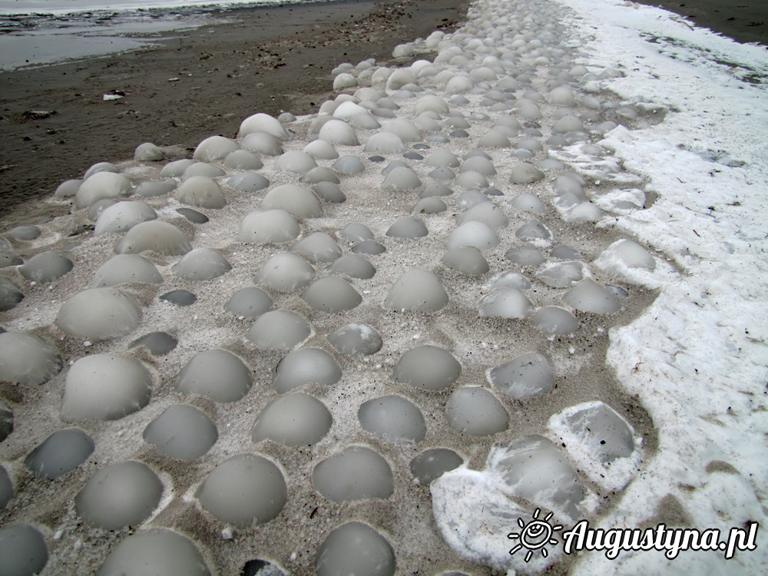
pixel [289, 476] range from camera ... 4.5 feet
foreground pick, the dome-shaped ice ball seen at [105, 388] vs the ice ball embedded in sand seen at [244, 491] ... the ice ball embedded in sand
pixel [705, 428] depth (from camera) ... 4.8 feet
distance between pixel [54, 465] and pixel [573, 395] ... 3.8 feet
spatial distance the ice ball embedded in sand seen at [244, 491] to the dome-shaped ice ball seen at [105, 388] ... 1.5 feet
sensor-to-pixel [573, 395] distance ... 5.2 feet
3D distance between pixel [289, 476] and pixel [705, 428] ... 3.0 feet
